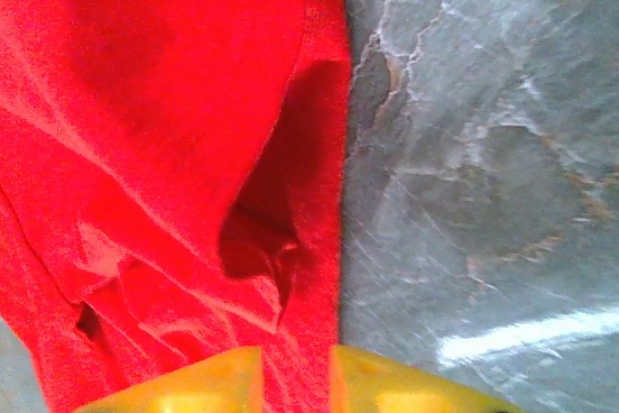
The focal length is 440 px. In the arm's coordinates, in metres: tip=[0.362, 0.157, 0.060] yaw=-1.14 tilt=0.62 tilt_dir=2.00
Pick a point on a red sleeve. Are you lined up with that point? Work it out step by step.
Red sleeve: at (134, 103)
Where the gripper would land if it went straight down: (379, 275)
Error right in the image ≈ -0.066 m
Error up in the image ≈ 0.043 m
Image right, in the arm's axes = (cos(yaw), sin(yaw)) = (cos(-1.14), sin(-1.14)) = (0.418, -0.909)
Image up, in the arm's axes = (-sin(yaw), cos(yaw)) = (0.909, 0.418)
Move = error right · image right + error up · image up = -0.066 · (0.418, -0.909) + 0.043 · (0.909, 0.418) = (0.011, 0.078) m
Target = tip + move = (0.362, 0.157) + (0.011, 0.078) = (0.373, 0.235) m
Distance to move = √(0.011² + 0.078²) = 0.079 m
Lined up (within 0.02 m)? 0.079 ≥ 0.02, so no
